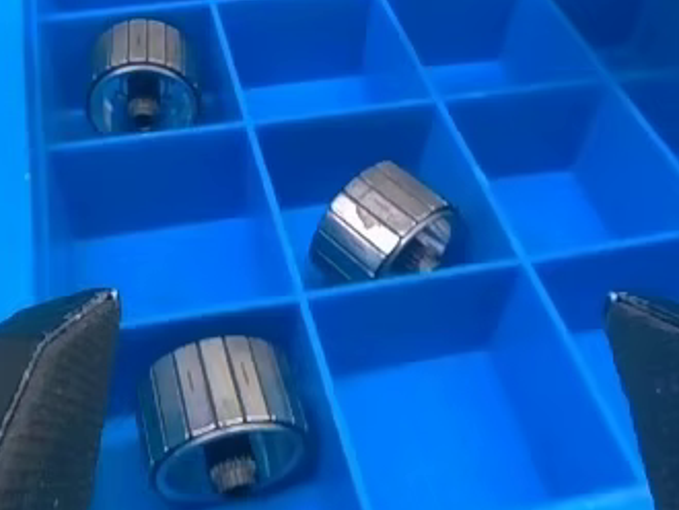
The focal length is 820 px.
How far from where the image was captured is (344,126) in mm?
216

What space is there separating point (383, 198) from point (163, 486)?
87mm

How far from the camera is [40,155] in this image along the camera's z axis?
0.601ft

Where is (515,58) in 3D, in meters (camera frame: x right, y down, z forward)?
(0.059, -0.067, 0.277)

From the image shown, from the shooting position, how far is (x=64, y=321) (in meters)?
0.086

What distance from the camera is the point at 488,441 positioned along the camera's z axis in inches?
7.53

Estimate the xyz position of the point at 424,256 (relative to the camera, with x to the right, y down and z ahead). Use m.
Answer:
(0.021, 0.000, 0.203)

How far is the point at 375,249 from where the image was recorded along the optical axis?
19.6 centimetres

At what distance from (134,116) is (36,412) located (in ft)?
0.558

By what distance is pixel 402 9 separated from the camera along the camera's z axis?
26.2 centimetres

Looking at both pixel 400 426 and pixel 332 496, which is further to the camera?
pixel 400 426

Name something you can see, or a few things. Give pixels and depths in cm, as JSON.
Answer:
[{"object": "roller", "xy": [217, 414], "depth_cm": 15.7}]

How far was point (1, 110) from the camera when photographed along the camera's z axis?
0.177 metres

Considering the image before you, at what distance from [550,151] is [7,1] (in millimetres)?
162

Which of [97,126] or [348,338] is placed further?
[97,126]

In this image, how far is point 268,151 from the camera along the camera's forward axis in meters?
0.214

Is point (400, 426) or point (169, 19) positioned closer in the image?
point (400, 426)

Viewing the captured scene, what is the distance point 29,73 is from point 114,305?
118 millimetres
